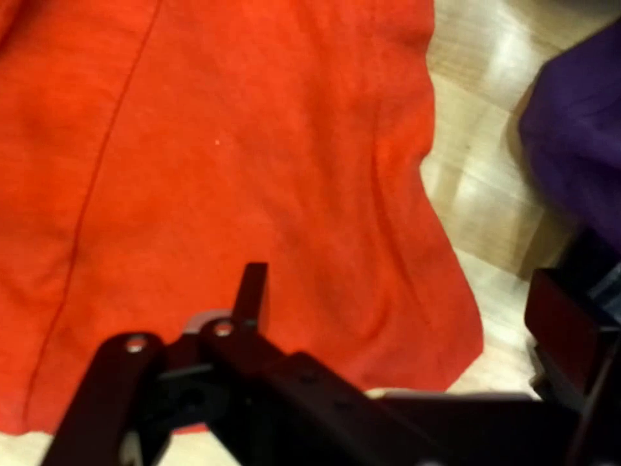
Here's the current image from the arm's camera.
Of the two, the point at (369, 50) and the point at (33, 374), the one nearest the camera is the point at (369, 50).
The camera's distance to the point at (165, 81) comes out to 6.9 inches.
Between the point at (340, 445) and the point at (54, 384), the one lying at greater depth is the point at (54, 384).
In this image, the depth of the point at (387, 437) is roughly 2.9 inches.
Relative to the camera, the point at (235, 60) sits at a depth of 6.8 inches.
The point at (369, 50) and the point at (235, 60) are 1.9 inches apart.
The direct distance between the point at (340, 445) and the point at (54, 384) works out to 6.7 inches.
